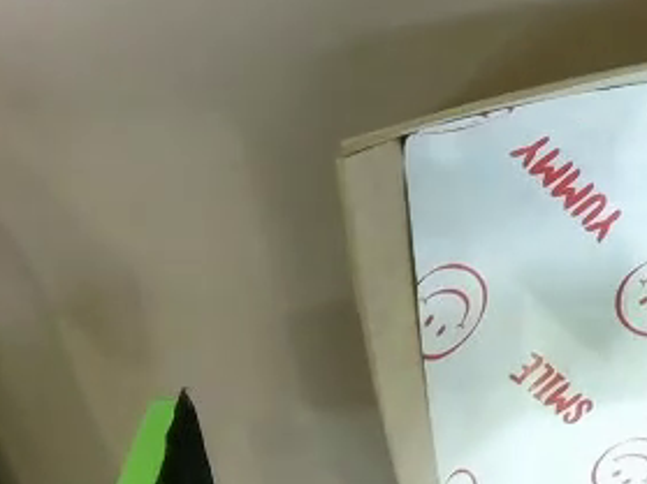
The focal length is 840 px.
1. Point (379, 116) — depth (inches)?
5.6in.
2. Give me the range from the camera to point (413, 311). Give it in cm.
15.7cm.
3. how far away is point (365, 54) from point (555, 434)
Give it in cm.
8.8cm.
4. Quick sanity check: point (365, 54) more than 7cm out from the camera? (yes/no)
Yes.
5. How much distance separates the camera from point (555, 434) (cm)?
16.8cm.
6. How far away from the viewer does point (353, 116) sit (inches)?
5.6in.
